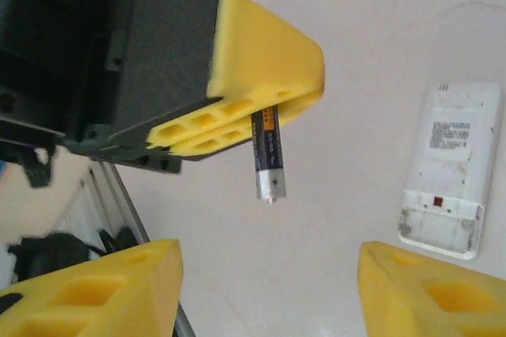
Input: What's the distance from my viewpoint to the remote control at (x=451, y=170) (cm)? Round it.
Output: I'd say 25 centimetres.
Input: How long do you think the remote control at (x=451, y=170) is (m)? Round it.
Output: around 0.13 metres
